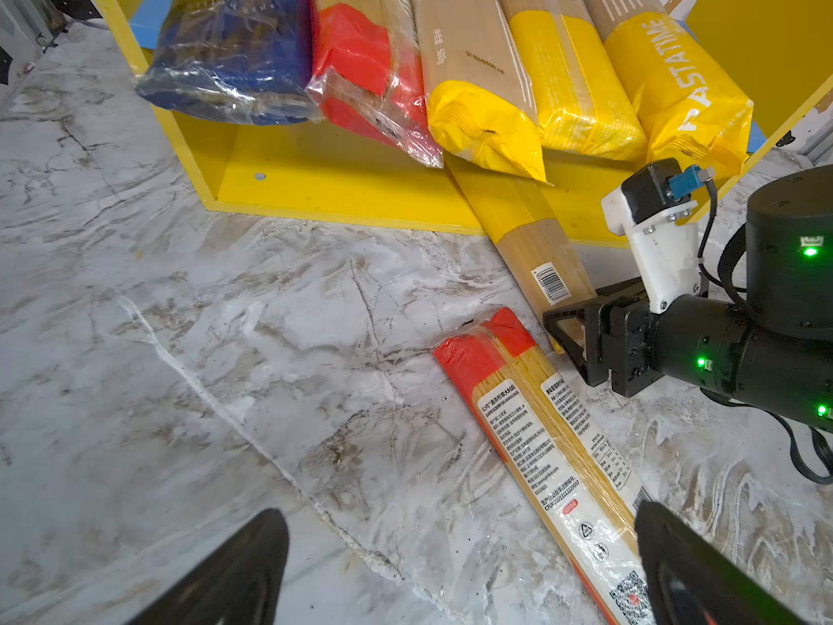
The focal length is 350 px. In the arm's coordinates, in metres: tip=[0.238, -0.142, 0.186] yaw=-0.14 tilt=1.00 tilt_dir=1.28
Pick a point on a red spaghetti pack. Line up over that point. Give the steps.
Red spaghetti pack: pixel (538, 433)
Where the gripper would land: (404, 541)
Error right in the picture ≈ 0.095 m
Error up in the picture ≈ 0.066 m
Picture right, in the arm's axes = (cos(yaw), sin(yaw)) = (cos(-0.14), sin(-0.14)) = (0.990, -0.140)
Picture up, in the arm's axes = (-sin(yaw), cos(yaw)) = (0.140, 0.990)
Move = error right × picture right + error up × picture up = 0.095 × (0.990, -0.140) + 0.066 × (0.140, 0.990) = (0.103, 0.052) m
Target = tip + move = (0.238, -0.142) + (0.103, 0.052) = (0.341, -0.090) m
Length of the move = √(0.103² + 0.052²) = 0.115 m
Already lined up (within 0.02 m)? 0.115 ≥ 0.02, so no
